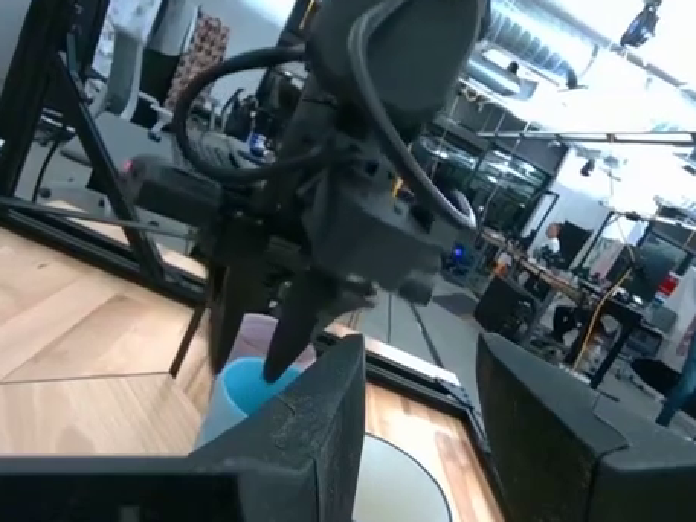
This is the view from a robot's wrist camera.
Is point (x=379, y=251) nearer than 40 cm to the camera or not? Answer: yes
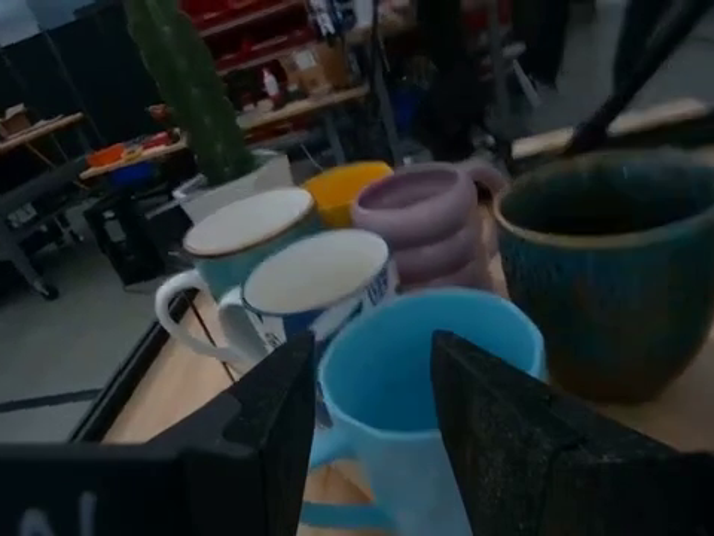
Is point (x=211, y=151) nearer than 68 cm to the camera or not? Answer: yes
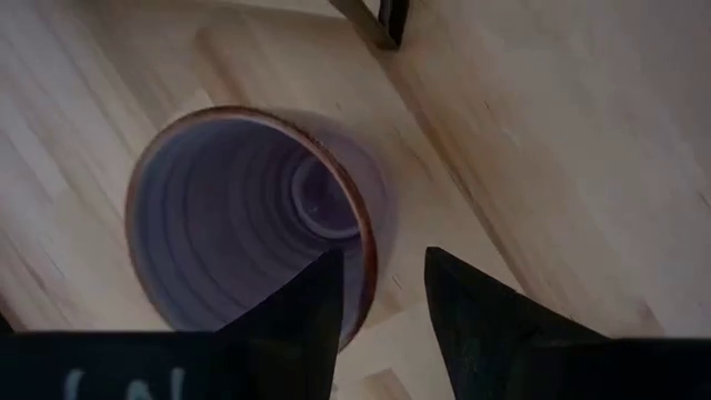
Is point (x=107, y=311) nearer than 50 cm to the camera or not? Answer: yes
